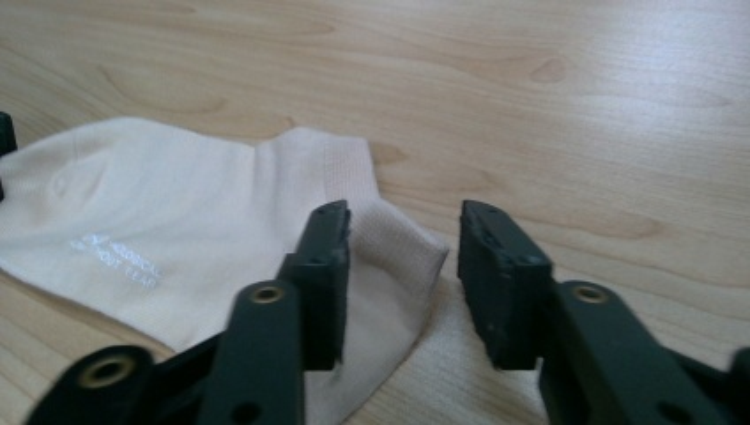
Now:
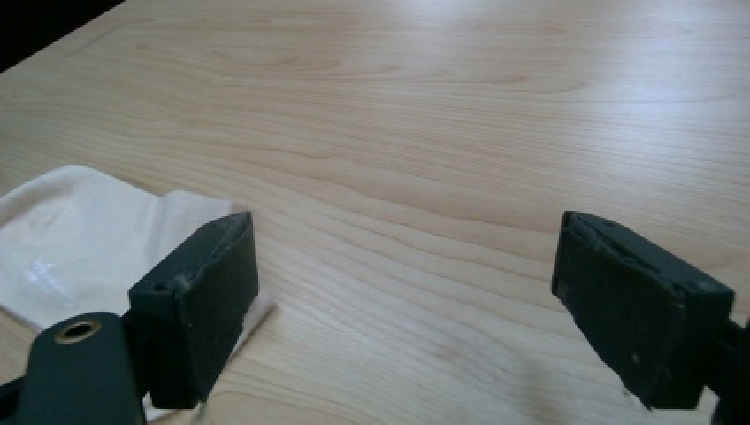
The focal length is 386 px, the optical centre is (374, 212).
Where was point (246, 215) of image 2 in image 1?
on the gripper
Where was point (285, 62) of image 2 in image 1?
[206, 111]
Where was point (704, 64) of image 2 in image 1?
out of view
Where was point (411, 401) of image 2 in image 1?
out of view
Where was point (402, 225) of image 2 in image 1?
out of view
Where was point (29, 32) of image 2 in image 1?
out of view
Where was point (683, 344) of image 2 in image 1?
on the gripper
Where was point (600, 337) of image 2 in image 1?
on the gripper
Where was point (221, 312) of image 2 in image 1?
on the gripper
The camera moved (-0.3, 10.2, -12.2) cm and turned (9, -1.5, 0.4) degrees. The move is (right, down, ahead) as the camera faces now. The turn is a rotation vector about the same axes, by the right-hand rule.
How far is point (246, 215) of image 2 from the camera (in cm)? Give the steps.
Match in image 1: it moves with the camera, so can't triangulate
Estimated depth ≈ 9.6 cm
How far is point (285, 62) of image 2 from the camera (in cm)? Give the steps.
Match in image 1: (206, 111)
Lens distortion: small
With the camera's turn undone = (206, 111) rotated by (-9, 1.5, -0.4) degrees = (222, 176)
Disparity in y = 176 - 62 = 114 px
Pixels from centre = 176 - 212 = -36 px
Depth = (focal length · move down - pixels from centre · move ahead) / disparity = (386 · 10.2 - (-36) · (-12.2)) / 114 = (3937.2 - 439.2) / 114 = 3498 / 114 = 30.7 cm
